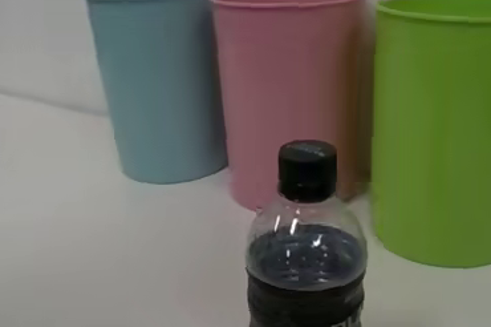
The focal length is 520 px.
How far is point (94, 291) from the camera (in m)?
0.470
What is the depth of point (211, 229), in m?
0.561
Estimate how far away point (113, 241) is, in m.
0.544
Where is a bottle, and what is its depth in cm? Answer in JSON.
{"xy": [307, 295], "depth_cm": 27.1}
